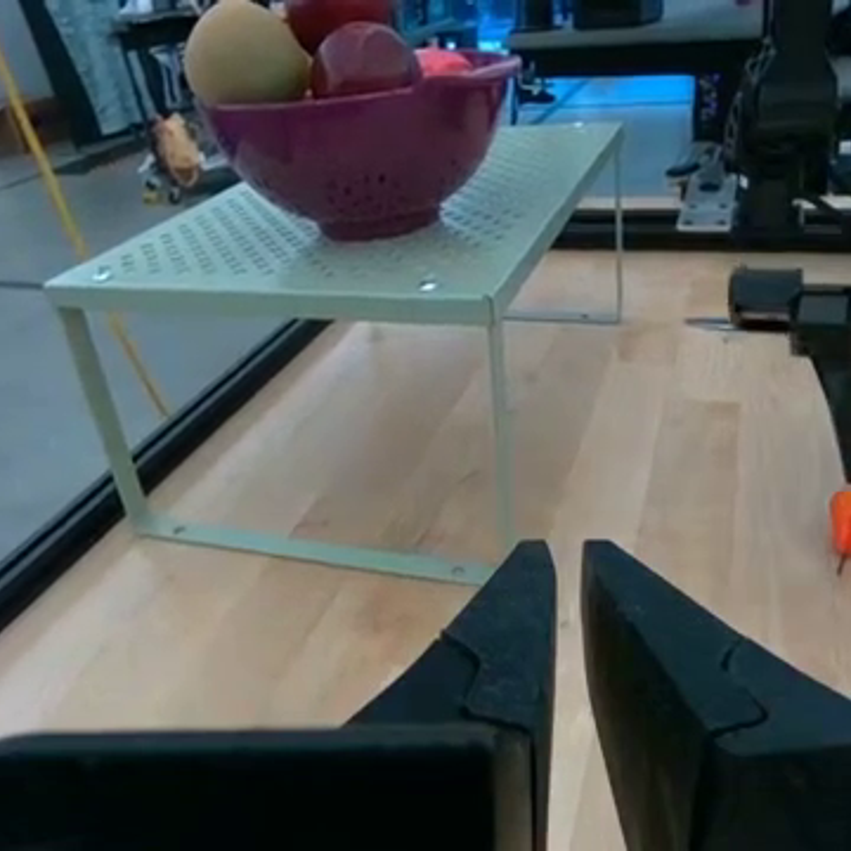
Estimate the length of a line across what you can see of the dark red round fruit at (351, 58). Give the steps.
Real size ≈ 4.0 cm
Edge pixels: (314, 63), (412, 51)
Apparent size = √((412 - 314)² + (63 - 51)²) = 99 px
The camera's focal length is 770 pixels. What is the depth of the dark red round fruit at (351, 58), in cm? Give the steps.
Depth = focal length × real size / apparent size = 770 × 4.0 / 99 = 31.1 cm
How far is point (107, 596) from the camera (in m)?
0.399
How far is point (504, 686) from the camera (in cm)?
6.5
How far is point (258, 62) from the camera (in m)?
0.316
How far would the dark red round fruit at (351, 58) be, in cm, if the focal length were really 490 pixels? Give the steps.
Depth = focal length × real size / apparent size = 490 × 4.0 / 99 = 19.8 cm
